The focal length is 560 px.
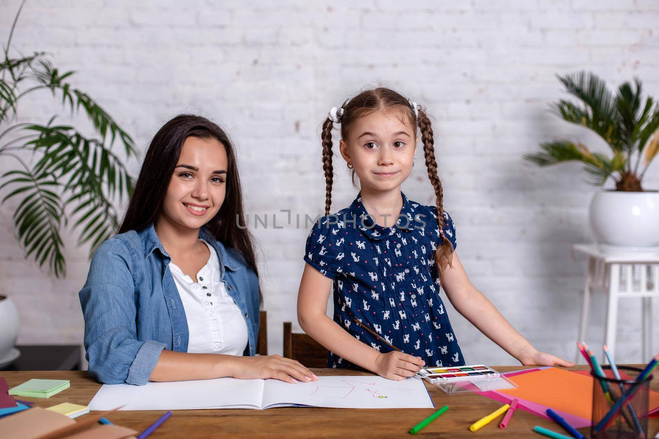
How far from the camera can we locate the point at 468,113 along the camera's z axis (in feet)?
8.05

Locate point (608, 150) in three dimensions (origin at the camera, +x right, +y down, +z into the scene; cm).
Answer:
(124, -31, 246)

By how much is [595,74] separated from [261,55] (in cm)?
146

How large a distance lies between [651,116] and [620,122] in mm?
143

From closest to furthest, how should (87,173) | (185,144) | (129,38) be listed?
(185,144), (87,173), (129,38)

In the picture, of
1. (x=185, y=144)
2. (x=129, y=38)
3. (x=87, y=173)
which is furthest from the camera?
(x=129, y=38)

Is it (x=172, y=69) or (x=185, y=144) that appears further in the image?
(x=172, y=69)

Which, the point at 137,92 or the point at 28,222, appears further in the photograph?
the point at 137,92

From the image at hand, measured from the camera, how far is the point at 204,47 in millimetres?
2385

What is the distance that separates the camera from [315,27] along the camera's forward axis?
7.88 feet

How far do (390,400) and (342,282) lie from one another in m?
0.41

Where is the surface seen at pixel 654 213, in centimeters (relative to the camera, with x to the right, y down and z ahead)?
(118, -2, 202)

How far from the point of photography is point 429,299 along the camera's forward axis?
4.47ft

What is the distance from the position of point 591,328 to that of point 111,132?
2.33 meters

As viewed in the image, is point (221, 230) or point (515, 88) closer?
point (221, 230)

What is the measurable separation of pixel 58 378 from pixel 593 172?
197 centimetres

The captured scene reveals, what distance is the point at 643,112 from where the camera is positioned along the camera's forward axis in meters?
2.01

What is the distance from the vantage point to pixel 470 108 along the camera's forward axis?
8.05ft

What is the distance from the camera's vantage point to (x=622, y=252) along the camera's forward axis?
82.0 inches

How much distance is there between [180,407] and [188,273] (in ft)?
1.78

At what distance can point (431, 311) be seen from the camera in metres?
1.37

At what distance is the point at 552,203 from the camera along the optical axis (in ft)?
8.21

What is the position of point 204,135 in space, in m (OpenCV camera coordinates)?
(-0.31, -0.21, 1.37)
